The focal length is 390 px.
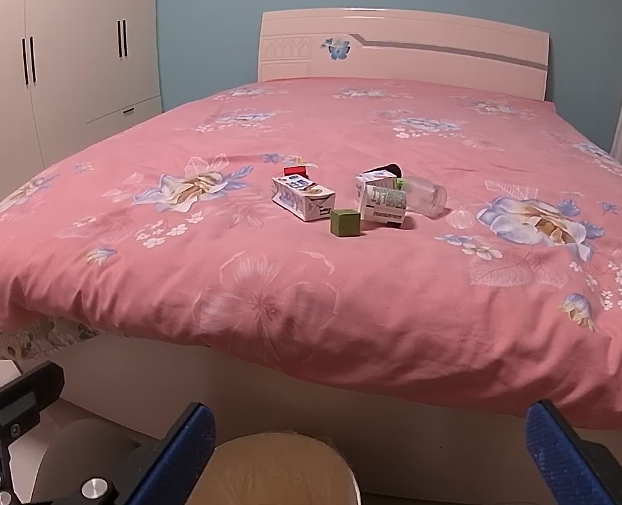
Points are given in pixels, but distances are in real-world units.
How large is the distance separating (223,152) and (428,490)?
0.843 metres

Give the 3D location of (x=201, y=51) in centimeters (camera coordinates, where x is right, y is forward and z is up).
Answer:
(-81.4, 242.2, 143.8)

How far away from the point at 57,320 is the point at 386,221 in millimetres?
548

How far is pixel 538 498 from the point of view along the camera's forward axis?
0.560 metres

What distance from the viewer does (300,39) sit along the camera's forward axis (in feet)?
7.094

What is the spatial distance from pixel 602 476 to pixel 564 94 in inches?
98.63

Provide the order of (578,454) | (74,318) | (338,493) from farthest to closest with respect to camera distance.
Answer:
(338,493) > (74,318) > (578,454)

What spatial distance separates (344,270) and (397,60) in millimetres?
2089

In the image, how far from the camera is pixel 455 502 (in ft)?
2.014

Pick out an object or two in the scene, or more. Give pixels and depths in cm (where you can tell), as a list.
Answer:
- green cube [344, 222]: 47.1 cm
- white wardrobe [59, 33]
- flat milk carton [303, 197]: 51.9 cm
- clear plastic bottle [425, 195]
- pink floral bed [374, 291]: 36.6 cm

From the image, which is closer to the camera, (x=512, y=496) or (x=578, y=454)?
(x=578, y=454)

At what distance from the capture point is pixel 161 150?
94.2cm

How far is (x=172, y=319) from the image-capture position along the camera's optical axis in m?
0.404

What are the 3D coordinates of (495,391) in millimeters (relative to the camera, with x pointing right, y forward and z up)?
(176, 325, -133)

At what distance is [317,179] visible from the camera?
68.1 centimetres

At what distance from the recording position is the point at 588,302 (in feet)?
1.105

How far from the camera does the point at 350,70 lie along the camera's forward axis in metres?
2.170

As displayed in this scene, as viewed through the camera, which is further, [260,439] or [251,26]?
[251,26]
